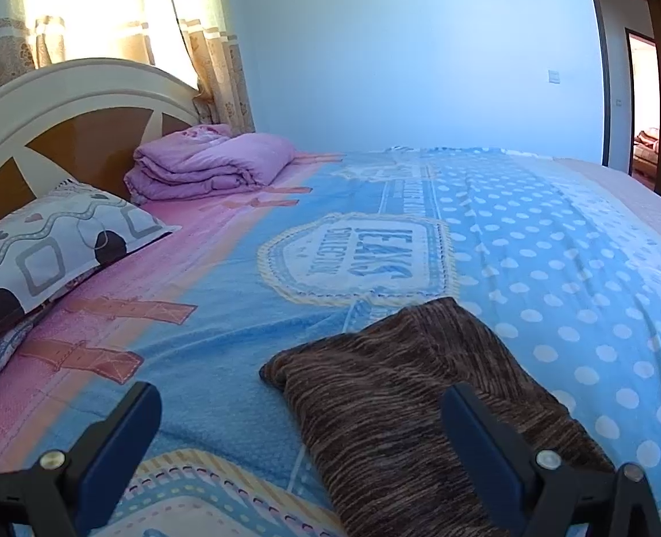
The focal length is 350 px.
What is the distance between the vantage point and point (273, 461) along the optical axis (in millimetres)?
184

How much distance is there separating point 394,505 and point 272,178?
29.62 inches

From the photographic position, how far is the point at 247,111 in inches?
64.89

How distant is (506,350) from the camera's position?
0.225 meters

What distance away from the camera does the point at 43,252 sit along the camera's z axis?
1.078ft

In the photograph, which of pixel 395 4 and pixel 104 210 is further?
pixel 395 4

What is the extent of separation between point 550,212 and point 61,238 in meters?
0.776

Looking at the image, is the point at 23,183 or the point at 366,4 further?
the point at 366,4

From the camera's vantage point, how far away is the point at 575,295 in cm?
32.3

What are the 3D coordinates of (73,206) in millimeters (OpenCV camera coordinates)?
(-363, -96, 403)

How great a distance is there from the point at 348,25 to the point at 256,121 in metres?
0.850

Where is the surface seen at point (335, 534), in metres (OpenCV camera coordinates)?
(0.006, 0.135, 0.143)

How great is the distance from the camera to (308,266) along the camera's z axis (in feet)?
1.329

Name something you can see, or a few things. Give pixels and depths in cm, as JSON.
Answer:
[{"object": "folded lilac quilt", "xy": [210, 160], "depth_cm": 72.3}, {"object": "white patterned pillow", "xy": [26, 263], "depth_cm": 30.2}]

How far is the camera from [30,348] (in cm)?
27.5

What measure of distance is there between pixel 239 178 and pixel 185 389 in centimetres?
60.2

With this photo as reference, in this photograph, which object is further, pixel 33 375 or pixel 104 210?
pixel 104 210

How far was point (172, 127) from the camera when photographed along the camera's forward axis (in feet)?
3.493
